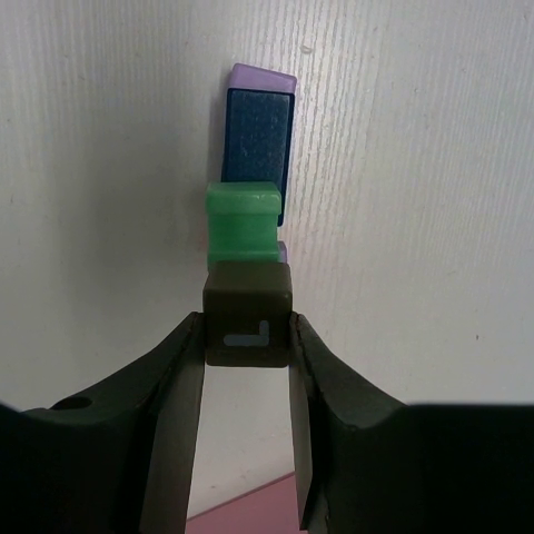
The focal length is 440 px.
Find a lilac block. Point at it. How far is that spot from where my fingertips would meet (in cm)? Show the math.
Where the fingertips would meet: at (248, 322), depth ≈ 14.9 cm
Lilac block: at (246, 77), depth ≈ 19.6 cm
Ahead = object depth − fingertip depth = 19.6 − 14.9 = 4.7 cm
Right of the fingertips ≈ -0.3 cm
Down from the fingertips ≈ -10.5 cm
Distance = √(ahead² + right² + down²) = √(4.7² + (-0.3)² + (-10.5)²) = 11.5 cm
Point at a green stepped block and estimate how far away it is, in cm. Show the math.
Pixel: (243, 208)
Edge pixels: (208, 224), (276, 224)
Apparent size = 276 − 208 = 68 px
Real size ≈ 2.8 cm
Distance from the camera = focal length × real size ÷ apparent size = 440 × 2.8 ÷ 68 = 18.1 cm
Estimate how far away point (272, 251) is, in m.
0.18
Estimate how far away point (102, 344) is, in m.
0.27
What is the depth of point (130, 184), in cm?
23.8
